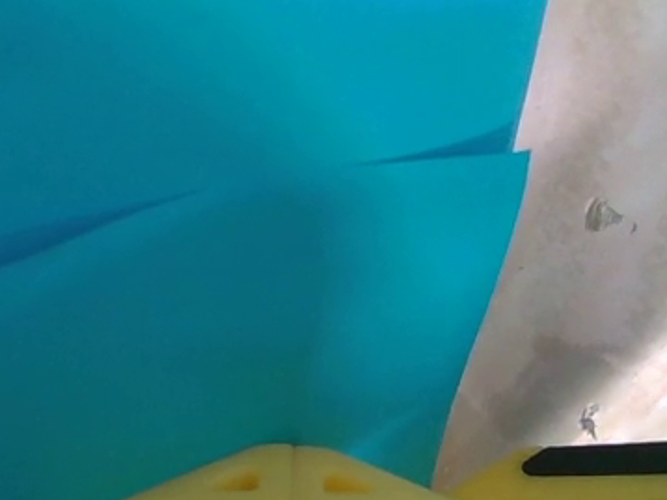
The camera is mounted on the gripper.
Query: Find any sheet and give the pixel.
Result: 73,38
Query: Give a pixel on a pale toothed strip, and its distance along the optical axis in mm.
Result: I can't answer that: there isn't a pale toothed strip in the photo.
